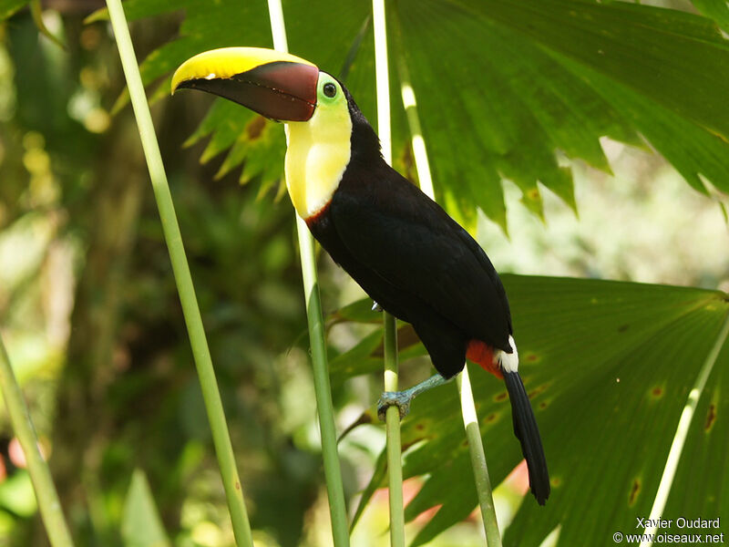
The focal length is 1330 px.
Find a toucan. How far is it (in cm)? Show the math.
Position in the image: (380, 226)
Opposite edges: (238, 47), (548, 496)
Apparent size = √((548 − 238)² + (496 − 47)²) = 546 px
Real size ≈ 52.0 cm
Distance = focal length × real size ÷ apparent size = 1330 × 52.0 ÷ 546 = 126.7 cm
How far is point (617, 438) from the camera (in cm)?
138.9
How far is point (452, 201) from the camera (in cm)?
161.6
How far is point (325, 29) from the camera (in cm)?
151.2
